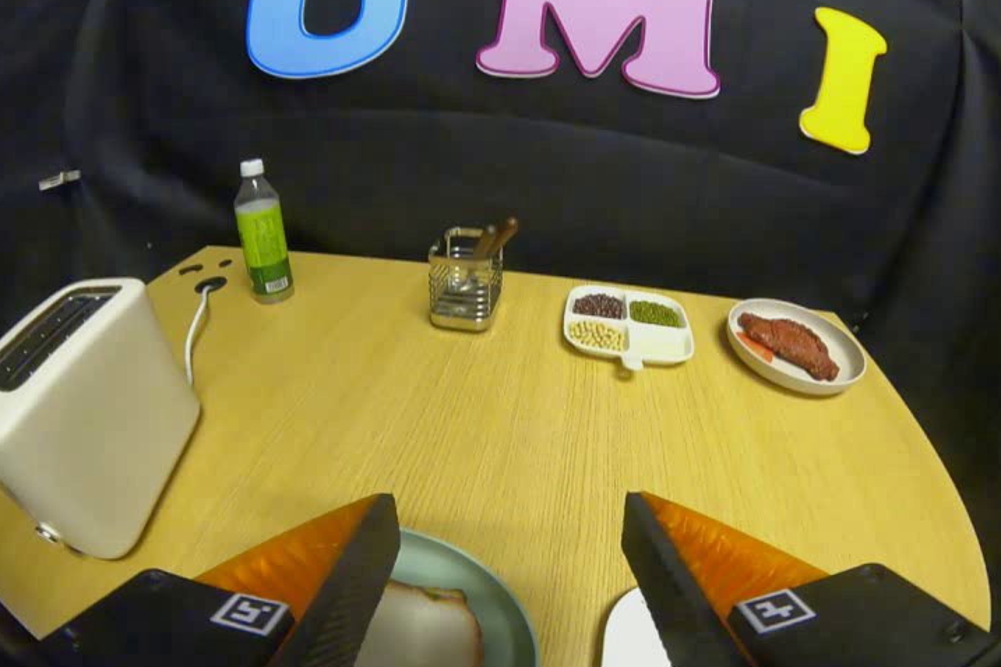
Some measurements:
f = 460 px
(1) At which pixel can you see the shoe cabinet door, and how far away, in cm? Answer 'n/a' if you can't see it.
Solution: n/a
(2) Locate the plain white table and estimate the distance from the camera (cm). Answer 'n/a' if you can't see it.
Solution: n/a
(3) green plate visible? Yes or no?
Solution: yes
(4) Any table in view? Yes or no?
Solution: yes
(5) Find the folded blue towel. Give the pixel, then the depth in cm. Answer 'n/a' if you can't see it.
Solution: n/a
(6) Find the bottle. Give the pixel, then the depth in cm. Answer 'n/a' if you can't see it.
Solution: (263, 250), 51 centimetres
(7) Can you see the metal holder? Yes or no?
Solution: yes
